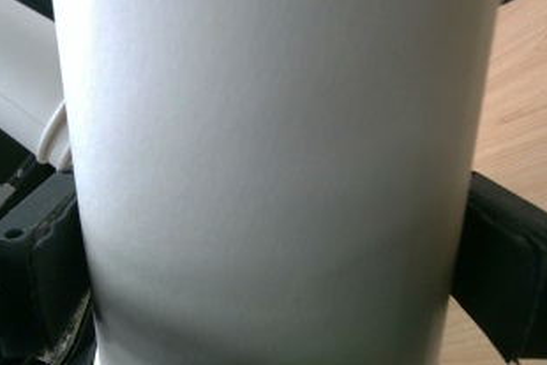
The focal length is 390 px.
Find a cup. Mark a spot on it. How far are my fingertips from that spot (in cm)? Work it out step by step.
Where the fingertips would meet: pixel (259, 175), depth ≈ 11.2 cm
Cup: pixel (279, 134), depth ≈ 5.2 cm
Forward = object depth − fingertip depth = 5.2 − 11.2 = -6.0 cm
Right of the fingertips ≈ -0.2 cm
Down from the fingertips ≈ -0.9 cm
Total distance = √(forward² + right² + down²) = √((-6.0)² + (-0.2)² + (-0.9)²) = 6.1 cm
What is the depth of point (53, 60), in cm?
22.2
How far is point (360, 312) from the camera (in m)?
0.062
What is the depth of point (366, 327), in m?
0.064
